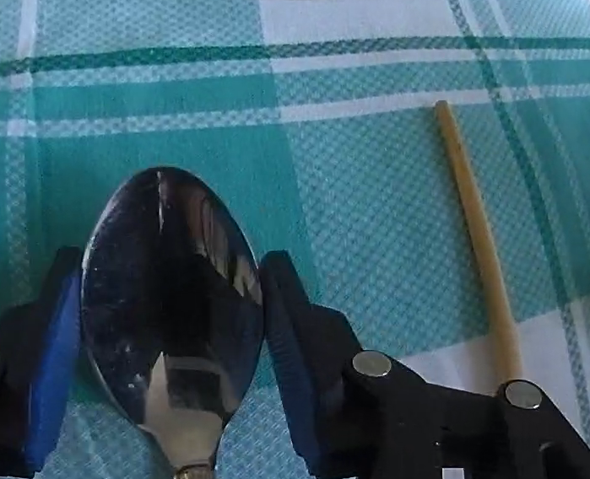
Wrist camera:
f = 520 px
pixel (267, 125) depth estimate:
14.6 cm
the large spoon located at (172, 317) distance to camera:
10.6 cm
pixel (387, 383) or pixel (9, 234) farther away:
pixel (9, 234)
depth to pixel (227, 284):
11.1 cm
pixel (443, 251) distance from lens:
14.7 cm
